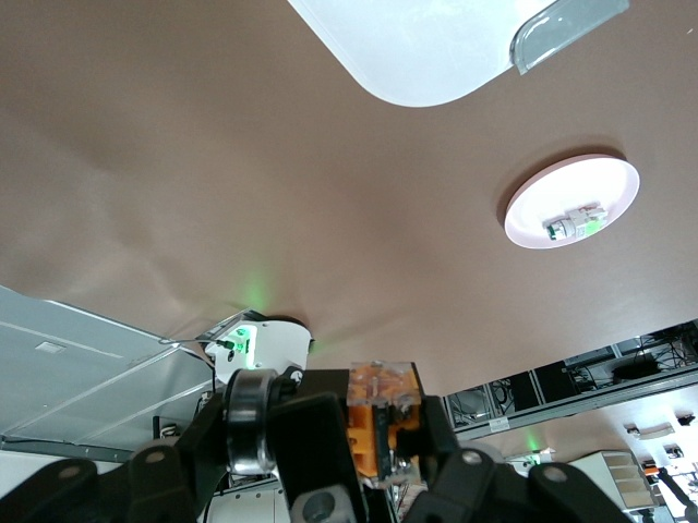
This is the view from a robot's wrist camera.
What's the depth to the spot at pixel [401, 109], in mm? Its depth is about 457 mm.
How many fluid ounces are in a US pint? 16 fluid ounces
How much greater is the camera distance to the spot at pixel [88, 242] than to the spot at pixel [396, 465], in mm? Approximately 445 mm.
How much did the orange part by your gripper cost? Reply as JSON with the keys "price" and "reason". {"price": null, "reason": "I can't tell what it cost from a picture."}
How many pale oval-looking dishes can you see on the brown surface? Just one
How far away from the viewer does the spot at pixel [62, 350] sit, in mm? 2276 mm, roughly.
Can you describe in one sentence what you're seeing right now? I see a brown surface with a pale round dish holding a small part, a white panel at the top, and my dark gripper at the bottom by an orange and black part, with cluttered equipment in the background.
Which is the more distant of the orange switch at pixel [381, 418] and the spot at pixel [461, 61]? The spot at pixel [461, 61] is the farther one.
